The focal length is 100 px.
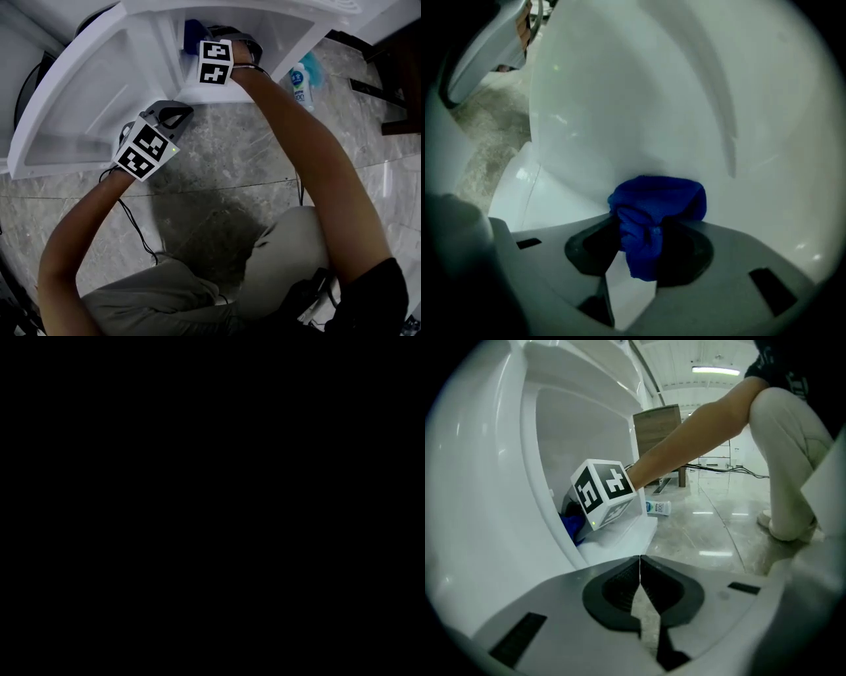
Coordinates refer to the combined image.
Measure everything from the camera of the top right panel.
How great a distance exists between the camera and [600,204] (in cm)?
8.8

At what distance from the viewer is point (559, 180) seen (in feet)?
0.27

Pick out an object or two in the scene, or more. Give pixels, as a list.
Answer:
- cloth (654,210)

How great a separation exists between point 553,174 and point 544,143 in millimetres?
31

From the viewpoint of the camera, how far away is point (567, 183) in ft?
0.28

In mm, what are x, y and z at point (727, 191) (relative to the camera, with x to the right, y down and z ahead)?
(97, 27, 82)

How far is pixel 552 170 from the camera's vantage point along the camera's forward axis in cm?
7.8

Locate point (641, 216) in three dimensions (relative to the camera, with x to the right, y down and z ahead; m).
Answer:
(0.005, 0.046, 0.085)

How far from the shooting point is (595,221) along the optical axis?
0.246ft

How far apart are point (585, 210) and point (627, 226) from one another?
4.4 centimetres

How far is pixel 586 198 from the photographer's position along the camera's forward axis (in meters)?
0.09

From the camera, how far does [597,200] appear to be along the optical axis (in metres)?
0.09

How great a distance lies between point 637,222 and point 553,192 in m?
0.09

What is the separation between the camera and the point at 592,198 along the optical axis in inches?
3.43
